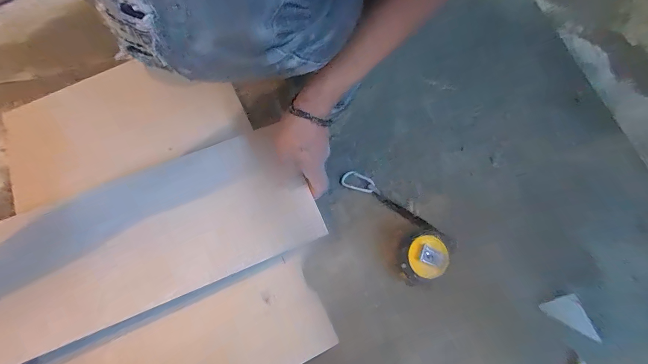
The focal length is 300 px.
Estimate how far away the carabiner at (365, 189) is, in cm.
47.4
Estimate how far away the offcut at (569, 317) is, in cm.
39.7
